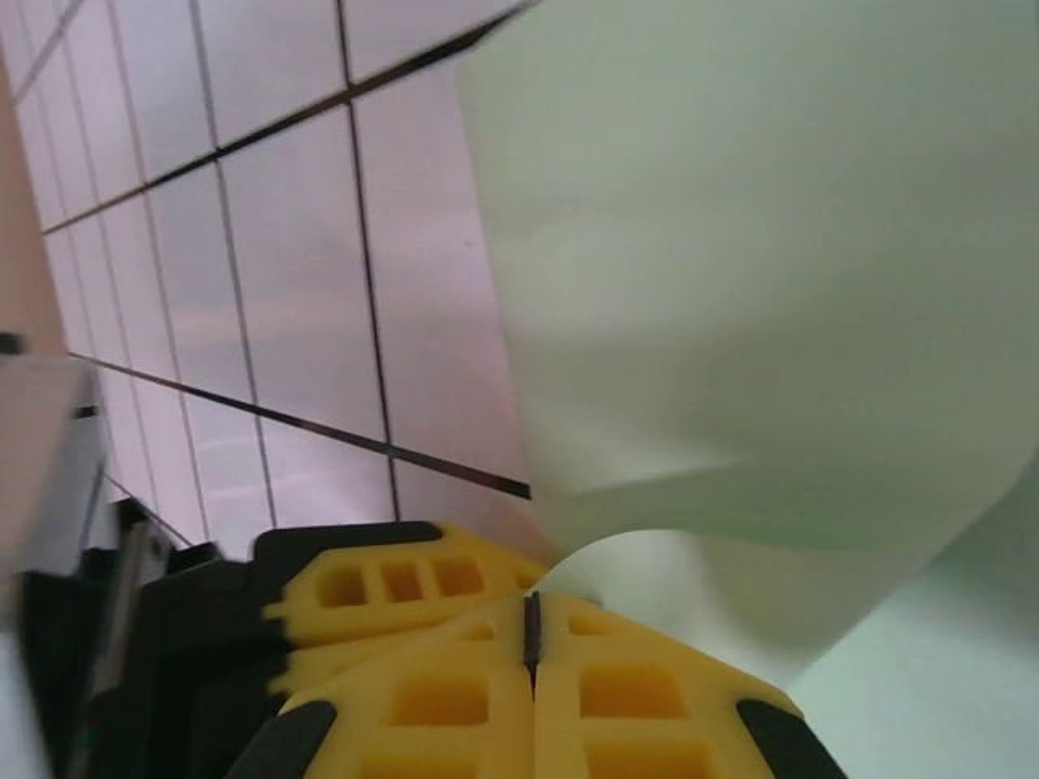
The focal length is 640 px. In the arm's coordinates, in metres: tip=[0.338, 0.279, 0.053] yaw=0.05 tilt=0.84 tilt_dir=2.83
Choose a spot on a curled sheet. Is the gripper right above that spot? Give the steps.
Curled sheet: at (758, 210)
Spot straight below the gripper: (673, 555)
Offset right in the picture ~ 0.012 m
Offset up in the picture ~ 0.059 m
Picture right, in the arm's axes = (cos(yaw), sin(yaw)) = (cos(0.05), sin(0.05)) = (0.999, 0.050)
Picture up, in the arm's axes = (-sin(yaw), cos(yaw)) = (-0.050, 0.999)
Move = offset right * picture right + offset up * picture up = 0.012 * (0.999, 0.050) + 0.059 * (-0.050, 0.999) = (0.009, 0.060) m
Target = tip + move = (0.338, 0.279) + (0.009, 0.060) = (0.347, 0.339) m
Length of the move = sqrt(0.009**2 + 0.060**2) = 0.061 m
Lined up (within 0.02 m)? 0.061 >= 0.02, so no
